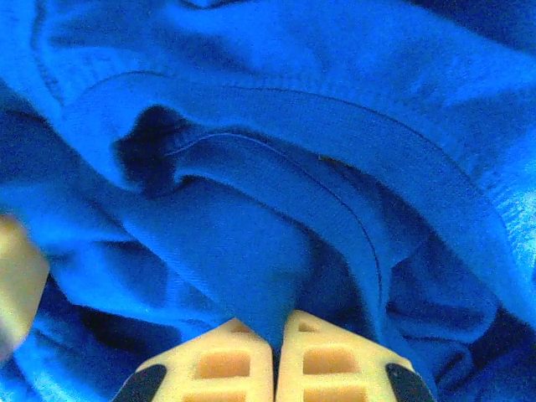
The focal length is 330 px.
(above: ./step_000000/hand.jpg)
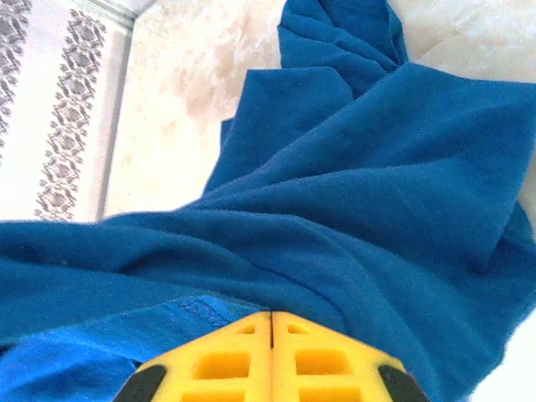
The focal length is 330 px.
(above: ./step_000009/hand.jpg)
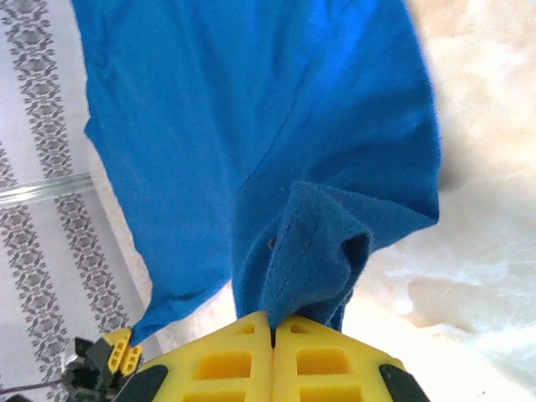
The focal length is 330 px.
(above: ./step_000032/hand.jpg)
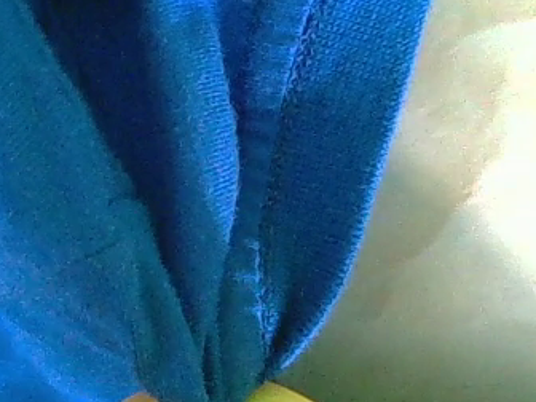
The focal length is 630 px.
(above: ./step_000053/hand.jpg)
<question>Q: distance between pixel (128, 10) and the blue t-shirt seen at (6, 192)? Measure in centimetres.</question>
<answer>approx. 5 centimeters</answer>
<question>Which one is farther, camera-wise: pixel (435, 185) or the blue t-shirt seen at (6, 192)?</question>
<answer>pixel (435, 185)</answer>
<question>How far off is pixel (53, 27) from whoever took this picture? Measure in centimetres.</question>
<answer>approx. 12 centimeters</answer>
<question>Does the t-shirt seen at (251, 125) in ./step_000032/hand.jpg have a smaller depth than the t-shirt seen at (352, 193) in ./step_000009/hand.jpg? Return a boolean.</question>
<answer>false</answer>
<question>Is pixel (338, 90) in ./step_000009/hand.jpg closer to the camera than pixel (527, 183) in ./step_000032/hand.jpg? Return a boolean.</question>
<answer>false</answer>
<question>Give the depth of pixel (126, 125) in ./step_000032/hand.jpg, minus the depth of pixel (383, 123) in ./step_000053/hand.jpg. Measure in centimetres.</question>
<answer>35 centimeters</answer>
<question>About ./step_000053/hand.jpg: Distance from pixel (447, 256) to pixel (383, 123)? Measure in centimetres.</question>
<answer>approx. 3 centimeters</answer>
